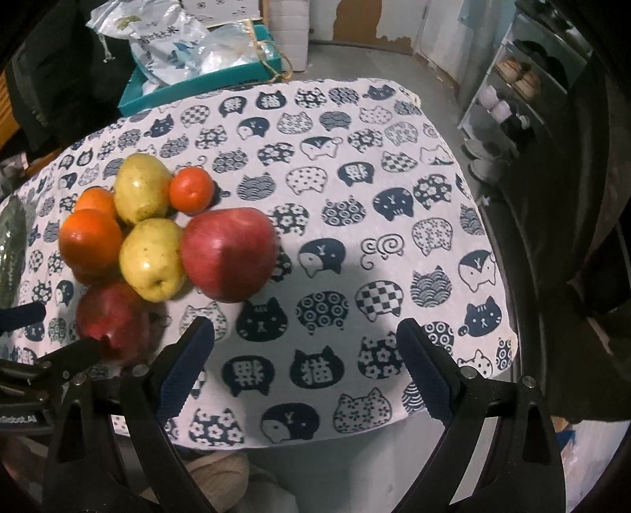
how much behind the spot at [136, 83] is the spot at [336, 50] Approximately 701 millimeters.
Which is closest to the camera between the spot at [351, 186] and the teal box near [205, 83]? I'd say the spot at [351, 186].
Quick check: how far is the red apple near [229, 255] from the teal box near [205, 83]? I get 415 millimeters.
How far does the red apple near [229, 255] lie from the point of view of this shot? It's about 145 millimeters away.
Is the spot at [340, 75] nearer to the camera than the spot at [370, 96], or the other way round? That would be the spot at [370, 96].
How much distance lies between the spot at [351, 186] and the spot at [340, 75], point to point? About 1079 millimeters.
